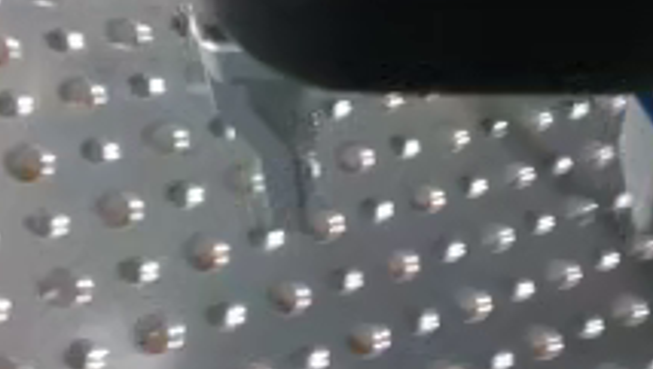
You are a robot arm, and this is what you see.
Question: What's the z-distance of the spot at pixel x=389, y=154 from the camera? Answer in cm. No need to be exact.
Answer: 23 cm, roughly.

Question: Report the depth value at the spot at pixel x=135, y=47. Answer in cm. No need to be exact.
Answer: Roughly 22 cm from the viewpoint.

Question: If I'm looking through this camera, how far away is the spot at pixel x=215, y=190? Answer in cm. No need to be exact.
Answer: The camera is 21 cm from the spot at pixel x=215, y=190.

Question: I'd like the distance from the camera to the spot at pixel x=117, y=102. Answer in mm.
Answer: Roughly 210 mm.

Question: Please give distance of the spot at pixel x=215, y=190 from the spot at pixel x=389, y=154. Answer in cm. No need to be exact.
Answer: Looks like 4 cm.

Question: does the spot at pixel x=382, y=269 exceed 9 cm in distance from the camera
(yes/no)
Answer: Yes

